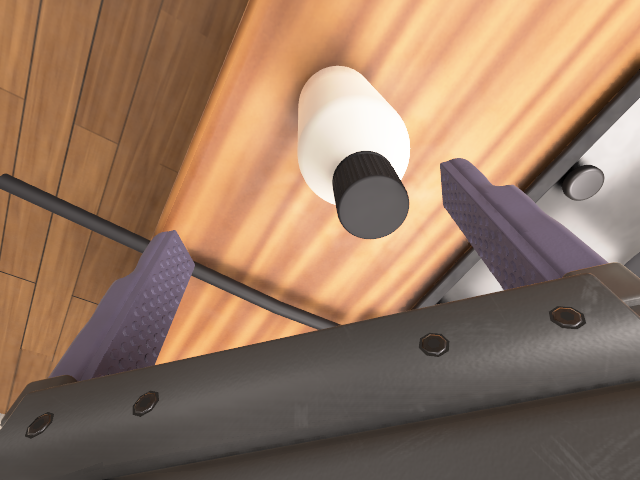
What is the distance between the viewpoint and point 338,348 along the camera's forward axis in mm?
62

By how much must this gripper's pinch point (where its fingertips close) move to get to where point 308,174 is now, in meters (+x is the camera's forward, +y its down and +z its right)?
(0.057, -0.028, -0.002)

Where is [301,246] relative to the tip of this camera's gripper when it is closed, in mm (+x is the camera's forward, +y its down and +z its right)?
(254, 17, -16)

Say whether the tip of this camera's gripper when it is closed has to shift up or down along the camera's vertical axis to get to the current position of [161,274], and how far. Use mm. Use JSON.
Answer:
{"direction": "down", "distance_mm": 22}

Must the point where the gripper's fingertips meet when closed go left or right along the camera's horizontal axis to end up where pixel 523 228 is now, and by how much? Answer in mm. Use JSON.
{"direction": "right", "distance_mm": 58}

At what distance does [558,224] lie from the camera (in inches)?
3.69

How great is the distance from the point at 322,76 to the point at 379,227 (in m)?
0.166

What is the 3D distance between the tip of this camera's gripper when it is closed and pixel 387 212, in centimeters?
3.5

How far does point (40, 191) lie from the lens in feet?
1.162

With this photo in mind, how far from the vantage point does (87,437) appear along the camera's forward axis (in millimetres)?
60

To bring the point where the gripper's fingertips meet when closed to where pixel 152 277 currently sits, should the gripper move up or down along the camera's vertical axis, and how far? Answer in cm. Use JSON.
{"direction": "down", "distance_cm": 2.3}

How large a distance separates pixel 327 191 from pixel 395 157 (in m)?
0.041

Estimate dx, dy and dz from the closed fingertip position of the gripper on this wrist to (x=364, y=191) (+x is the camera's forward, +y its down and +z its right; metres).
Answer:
(0.001, -0.011, 0.023)

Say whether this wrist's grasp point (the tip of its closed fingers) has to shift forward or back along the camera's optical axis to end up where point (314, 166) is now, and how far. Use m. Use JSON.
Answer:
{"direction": "forward", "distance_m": 0.047}

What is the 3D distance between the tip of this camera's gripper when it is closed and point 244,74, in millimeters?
213

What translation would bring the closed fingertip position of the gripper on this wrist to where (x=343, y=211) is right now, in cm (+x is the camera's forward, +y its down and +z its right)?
(0.5, -0.3, 1.5)

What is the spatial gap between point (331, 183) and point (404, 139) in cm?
5.0

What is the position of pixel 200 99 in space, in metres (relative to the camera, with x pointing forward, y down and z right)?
(1.143, -0.445, -0.379)

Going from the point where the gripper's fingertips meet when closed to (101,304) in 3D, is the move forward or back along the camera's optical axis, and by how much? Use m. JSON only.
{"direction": "back", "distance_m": 0.035}

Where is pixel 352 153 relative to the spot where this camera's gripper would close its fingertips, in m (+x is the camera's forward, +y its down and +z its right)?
(0.027, -0.033, 0.021)
